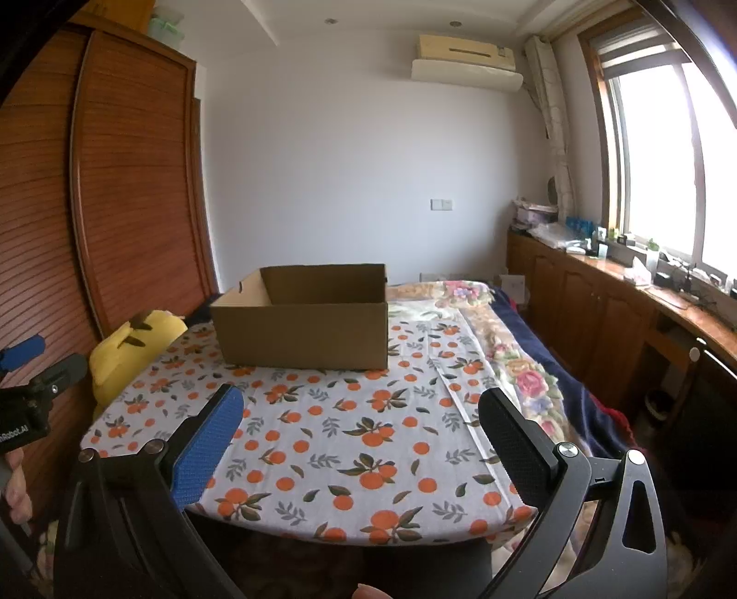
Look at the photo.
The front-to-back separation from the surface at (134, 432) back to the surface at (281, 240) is 1945 mm.
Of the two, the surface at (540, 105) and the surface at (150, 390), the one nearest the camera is the surface at (150, 390).
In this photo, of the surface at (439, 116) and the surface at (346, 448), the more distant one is the surface at (439, 116).
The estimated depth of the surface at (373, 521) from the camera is 225 mm.
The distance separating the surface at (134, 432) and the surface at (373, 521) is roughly 377 mm.
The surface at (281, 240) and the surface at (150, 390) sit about 1991 mm from each other.
